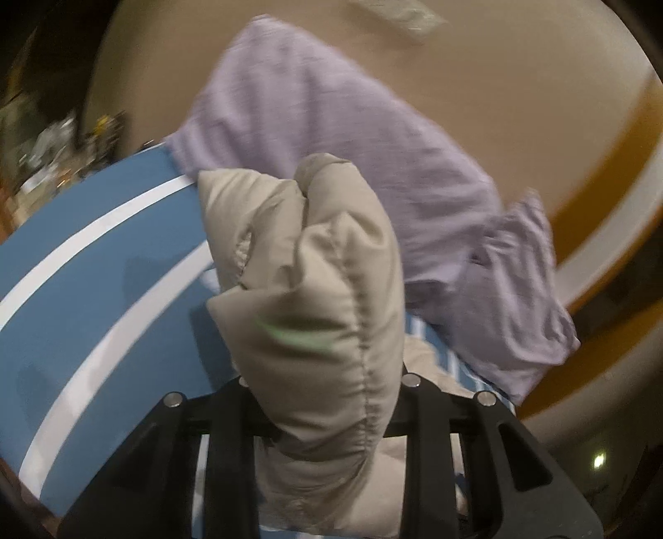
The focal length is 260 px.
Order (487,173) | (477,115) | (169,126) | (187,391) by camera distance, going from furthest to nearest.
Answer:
1. (169,126)
2. (487,173)
3. (477,115)
4. (187,391)

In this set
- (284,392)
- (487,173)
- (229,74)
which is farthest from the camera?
(487,173)

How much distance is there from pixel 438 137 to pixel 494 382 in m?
0.618

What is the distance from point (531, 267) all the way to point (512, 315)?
11.2 centimetres

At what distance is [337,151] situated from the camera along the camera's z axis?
0.349 m

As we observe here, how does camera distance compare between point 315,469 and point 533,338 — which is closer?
point 315,469

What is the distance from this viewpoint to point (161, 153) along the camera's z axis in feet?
1.133

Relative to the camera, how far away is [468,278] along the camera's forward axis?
46.7 centimetres

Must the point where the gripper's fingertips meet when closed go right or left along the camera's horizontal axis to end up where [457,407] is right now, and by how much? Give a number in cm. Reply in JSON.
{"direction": "right", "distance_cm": 4.1}

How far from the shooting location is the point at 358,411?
6.1cm

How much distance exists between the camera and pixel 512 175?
42.2cm

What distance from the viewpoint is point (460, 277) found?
0.478 metres

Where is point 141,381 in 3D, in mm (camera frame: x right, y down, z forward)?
(-171, 100, 169)

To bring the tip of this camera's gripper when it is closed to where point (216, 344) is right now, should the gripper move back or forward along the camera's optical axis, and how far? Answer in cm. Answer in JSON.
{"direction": "forward", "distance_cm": 10.9}

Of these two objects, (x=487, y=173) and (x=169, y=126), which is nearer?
(x=487, y=173)

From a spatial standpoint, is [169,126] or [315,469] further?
[169,126]

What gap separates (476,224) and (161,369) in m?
0.524

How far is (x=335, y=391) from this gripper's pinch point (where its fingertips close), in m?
0.072

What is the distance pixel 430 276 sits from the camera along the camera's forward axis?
17.74 inches

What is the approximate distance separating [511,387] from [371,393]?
0.776 metres

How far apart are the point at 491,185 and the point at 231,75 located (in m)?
0.518

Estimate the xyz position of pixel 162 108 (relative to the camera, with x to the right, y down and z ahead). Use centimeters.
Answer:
(-45.9, -44.7, 47.9)

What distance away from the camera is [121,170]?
27.3 centimetres

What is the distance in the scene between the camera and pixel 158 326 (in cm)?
21.0

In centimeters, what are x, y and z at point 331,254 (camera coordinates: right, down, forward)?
(0.0, -0.4, 5.6)

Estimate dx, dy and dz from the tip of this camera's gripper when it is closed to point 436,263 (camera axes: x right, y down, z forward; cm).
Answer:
(19.9, -5.1, 32.0)

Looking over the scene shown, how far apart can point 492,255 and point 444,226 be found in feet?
0.457
